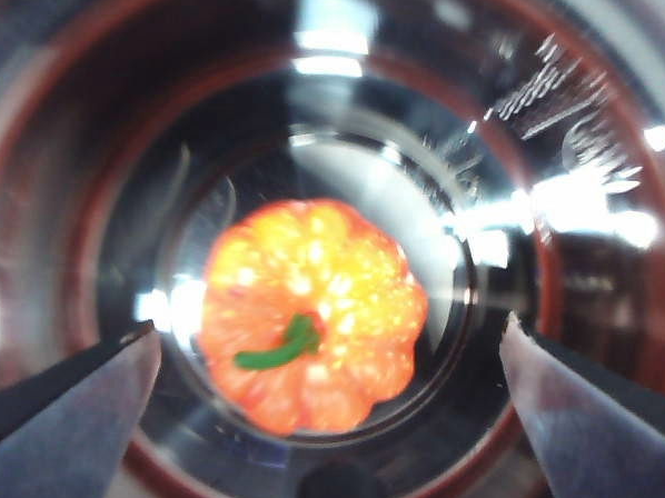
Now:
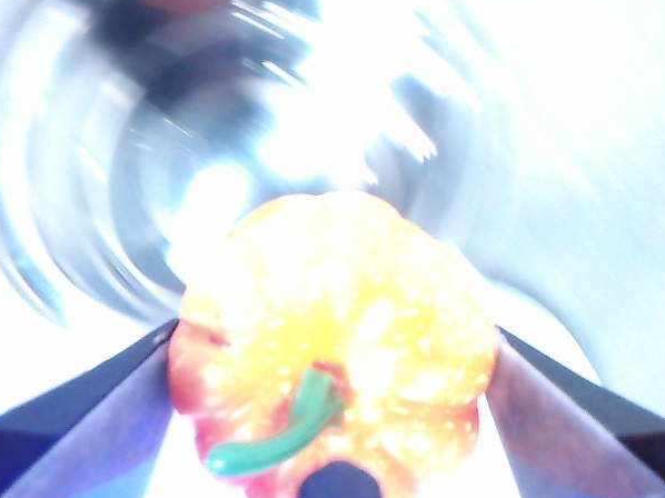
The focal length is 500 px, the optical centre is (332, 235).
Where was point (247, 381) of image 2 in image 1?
moved
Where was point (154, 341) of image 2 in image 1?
on the gripper
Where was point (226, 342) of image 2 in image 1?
moved
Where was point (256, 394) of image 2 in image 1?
moved
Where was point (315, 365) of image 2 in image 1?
moved
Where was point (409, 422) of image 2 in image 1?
moved
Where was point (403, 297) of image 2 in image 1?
moved
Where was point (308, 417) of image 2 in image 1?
moved
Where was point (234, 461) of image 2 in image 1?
moved
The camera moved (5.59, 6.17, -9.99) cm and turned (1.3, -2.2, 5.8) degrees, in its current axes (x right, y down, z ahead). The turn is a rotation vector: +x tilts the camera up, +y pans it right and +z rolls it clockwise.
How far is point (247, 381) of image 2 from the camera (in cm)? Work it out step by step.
In image 1: it moved, so can't triangulate
Depth by eye ≈ 9.1 cm
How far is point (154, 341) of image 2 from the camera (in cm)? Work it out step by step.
In image 1: it moves with the camera, so can't triangulate
Depth by eye ≈ 11.2 cm
